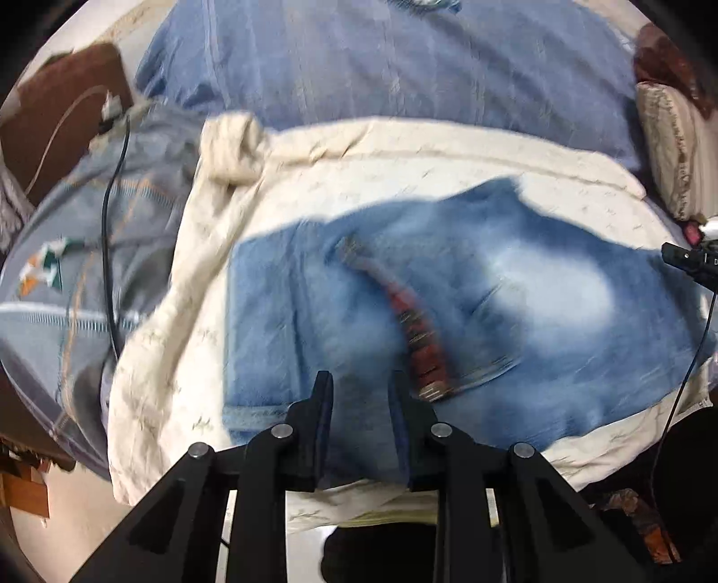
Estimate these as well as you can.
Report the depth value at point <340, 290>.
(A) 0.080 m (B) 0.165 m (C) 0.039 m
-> B
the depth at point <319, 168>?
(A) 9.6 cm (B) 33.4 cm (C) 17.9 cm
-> B
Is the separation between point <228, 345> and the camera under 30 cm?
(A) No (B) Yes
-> B
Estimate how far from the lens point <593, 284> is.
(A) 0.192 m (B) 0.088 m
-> A
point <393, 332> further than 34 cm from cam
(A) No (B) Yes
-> A
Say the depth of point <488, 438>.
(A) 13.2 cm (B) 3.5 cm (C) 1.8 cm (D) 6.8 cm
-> A
